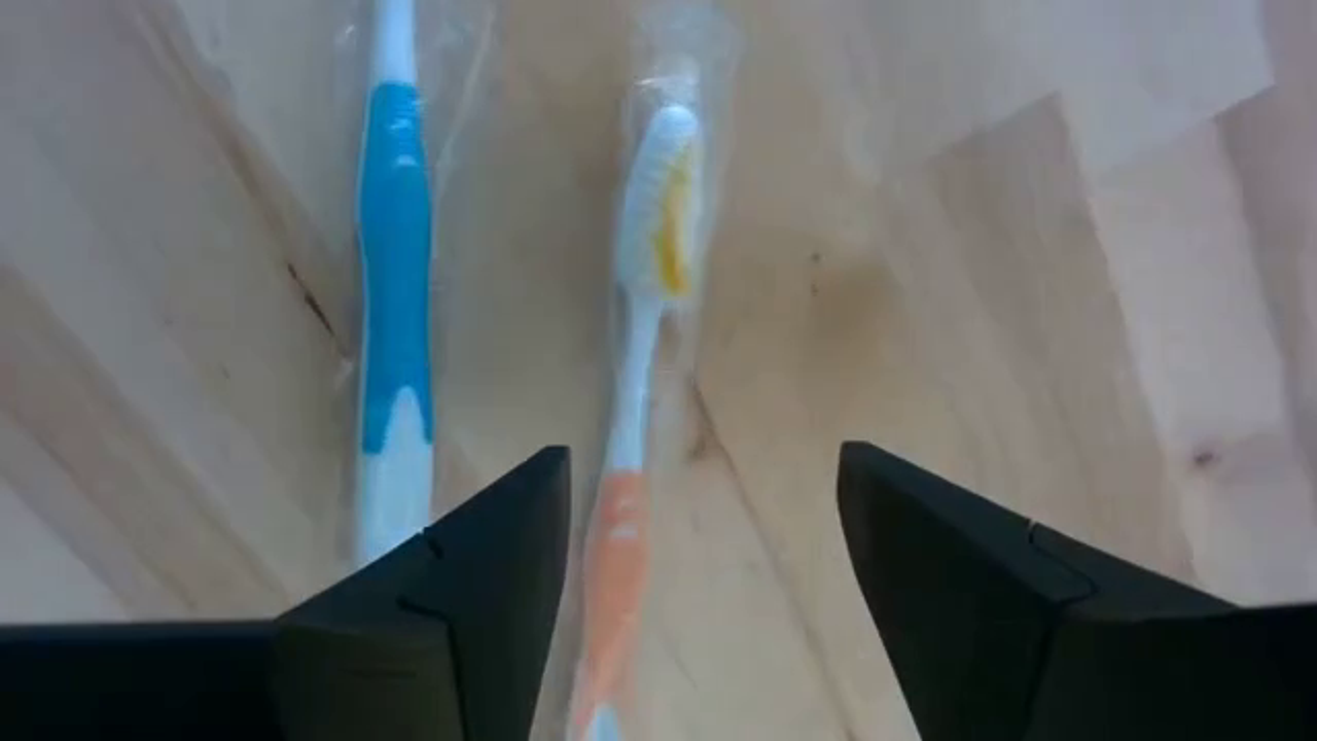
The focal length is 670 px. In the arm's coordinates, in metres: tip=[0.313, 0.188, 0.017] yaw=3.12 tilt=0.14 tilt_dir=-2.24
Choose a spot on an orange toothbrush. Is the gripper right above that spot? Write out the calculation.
Orange toothbrush: at (626, 445)
Going straight down, the gripper lands at: (697, 425)
Error right in the picture ≈ -0.014 m
Error up in the picture ≈ -0.003 m
Picture right, in the arm's axes = (cos(yaw), sin(yaw)) = (cos(3.12), sin(3.12)) = (-1.000, 0.022)
Picture up, in the arm's axes = (-sin(yaw), cos(yaw)) = (-0.022, -1.000)
Move = error right * picture right + error up * picture up = -0.014 * (-1.000, 0.022) + (-0.003) * (-0.022, -1.000) = (0.014, 0.003) m
Goal = tip + move = (0.313, 0.188) + (0.014, 0.003) = (0.327, 0.191) m
Length of the move = sqrt(0.014^2 + 0.003^2) = 0.014 m
Lined up (within 0.02 m)? 0.014 < 0.02, so yes
